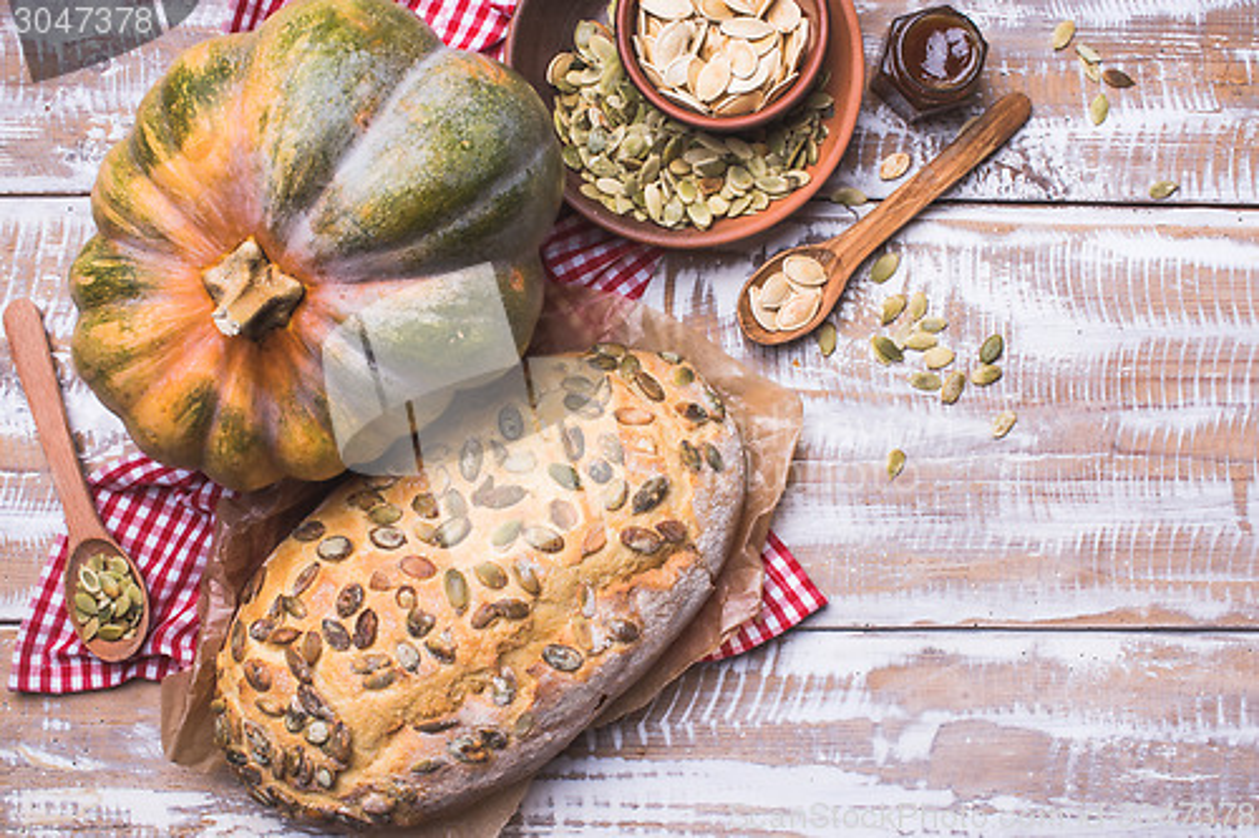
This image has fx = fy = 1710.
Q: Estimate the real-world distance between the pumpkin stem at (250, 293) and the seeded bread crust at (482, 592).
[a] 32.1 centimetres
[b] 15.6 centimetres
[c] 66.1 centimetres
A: [b] 15.6 centimetres
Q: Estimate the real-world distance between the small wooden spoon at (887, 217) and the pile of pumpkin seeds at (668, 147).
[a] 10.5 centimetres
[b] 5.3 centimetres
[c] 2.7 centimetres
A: [a] 10.5 centimetres
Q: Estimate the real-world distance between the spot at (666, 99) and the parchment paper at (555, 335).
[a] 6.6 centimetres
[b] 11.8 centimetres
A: [b] 11.8 centimetres
